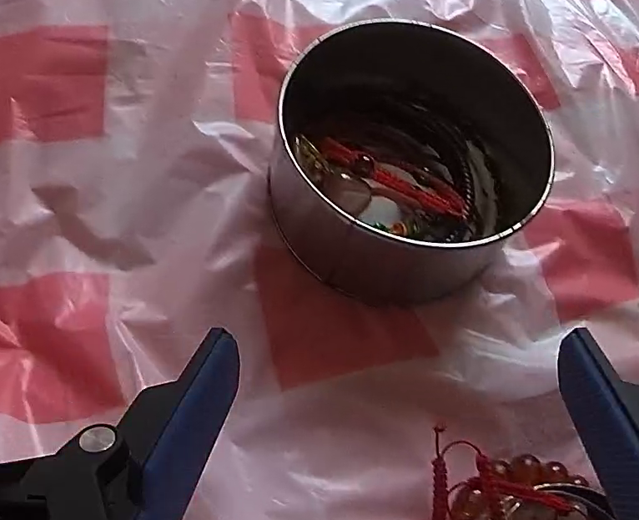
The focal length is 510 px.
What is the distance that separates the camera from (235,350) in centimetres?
12.1

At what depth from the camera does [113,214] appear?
17.2cm

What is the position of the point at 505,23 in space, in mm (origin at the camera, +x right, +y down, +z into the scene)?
(102, -132, 252)

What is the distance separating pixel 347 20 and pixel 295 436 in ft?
0.605

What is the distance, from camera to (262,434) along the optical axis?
0.148 m

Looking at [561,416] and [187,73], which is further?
[187,73]

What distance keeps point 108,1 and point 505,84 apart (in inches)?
6.83

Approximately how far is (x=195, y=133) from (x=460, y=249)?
0.106 m

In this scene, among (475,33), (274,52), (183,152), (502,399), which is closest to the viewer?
(502,399)

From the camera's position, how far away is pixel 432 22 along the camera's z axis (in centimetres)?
24.3

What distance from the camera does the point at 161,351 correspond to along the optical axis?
15.3 cm

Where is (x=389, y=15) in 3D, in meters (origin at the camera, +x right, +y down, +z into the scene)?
(0.033, -0.122, 0.235)

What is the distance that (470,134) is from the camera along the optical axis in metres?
0.192

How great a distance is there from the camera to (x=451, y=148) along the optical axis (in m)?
0.192

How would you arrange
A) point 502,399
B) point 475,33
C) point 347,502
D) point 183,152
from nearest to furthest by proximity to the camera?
point 347,502, point 502,399, point 183,152, point 475,33

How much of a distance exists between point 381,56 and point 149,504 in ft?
0.552

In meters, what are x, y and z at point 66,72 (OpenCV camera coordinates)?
(-0.104, -0.071, 0.179)

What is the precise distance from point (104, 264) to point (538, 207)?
0.146 metres

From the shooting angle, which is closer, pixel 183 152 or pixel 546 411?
pixel 546 411

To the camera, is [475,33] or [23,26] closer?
[23,26]

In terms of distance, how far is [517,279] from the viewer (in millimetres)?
190

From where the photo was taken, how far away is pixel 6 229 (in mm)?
159

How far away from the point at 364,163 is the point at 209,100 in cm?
6.7
